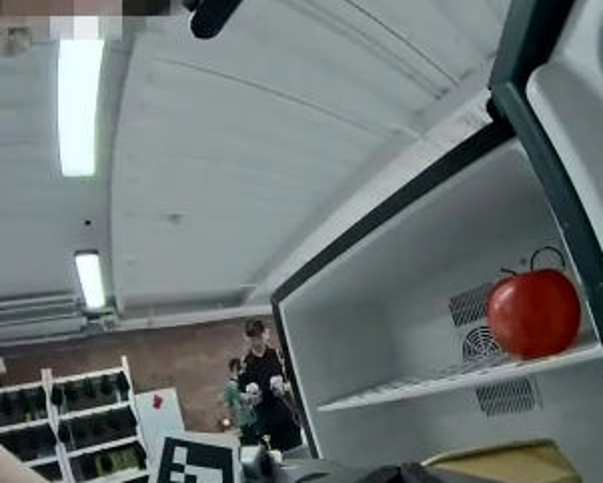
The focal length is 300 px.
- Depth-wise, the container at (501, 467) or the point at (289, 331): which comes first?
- It looks like the container at (501, 467) is nearer.
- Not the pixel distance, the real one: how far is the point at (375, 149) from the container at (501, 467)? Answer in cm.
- Straight line: 278.6 centimetres.
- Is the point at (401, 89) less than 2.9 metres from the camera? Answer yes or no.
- Yes.
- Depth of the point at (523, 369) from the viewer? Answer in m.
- Depth: 0.160 metres.
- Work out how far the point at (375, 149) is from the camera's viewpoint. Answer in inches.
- 106.4 inches or so.
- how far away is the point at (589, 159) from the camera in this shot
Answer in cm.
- Depth: 8.1 centimetres.
